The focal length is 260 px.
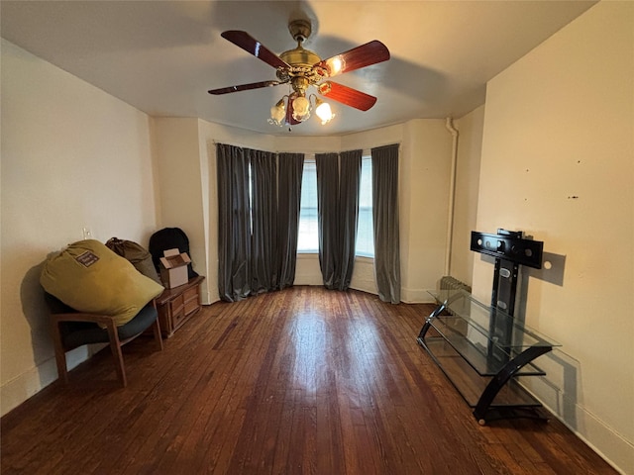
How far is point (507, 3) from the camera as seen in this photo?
144cm

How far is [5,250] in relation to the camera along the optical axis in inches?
70.4

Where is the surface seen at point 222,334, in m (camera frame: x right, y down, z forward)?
(-1.03, 1.06, 2.85)

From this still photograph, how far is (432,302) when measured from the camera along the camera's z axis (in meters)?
3.74

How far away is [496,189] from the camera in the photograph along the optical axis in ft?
7.52

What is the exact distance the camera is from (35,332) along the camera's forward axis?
1.97m

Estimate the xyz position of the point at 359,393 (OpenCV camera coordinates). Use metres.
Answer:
(0.31, 1.16, 1.96)

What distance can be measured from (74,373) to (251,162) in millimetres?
3026

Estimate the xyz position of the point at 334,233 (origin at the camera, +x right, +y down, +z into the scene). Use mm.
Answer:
(278, -72, 4219)

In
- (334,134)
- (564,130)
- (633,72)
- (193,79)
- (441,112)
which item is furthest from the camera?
(334,134)

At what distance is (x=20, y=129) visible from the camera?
1883mm

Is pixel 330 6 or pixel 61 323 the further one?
pixel 61 323

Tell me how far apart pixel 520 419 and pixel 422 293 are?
79.9 inches

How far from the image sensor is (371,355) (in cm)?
245

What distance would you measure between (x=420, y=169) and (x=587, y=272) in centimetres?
227

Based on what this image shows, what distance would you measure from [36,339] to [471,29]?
372cm

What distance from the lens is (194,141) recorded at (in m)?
3.38

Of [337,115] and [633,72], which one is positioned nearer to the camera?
[633,72]

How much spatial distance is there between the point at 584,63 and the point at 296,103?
67.5 inches

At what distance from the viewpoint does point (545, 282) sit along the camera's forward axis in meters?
1.83

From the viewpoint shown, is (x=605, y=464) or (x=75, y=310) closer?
(x=605, y=464)

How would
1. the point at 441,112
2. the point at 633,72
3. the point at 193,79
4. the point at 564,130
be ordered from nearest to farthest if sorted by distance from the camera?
the point at 633,72
the point at 564,130
the point at 193,79
the point at 441,112

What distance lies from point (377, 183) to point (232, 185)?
6.85 ft
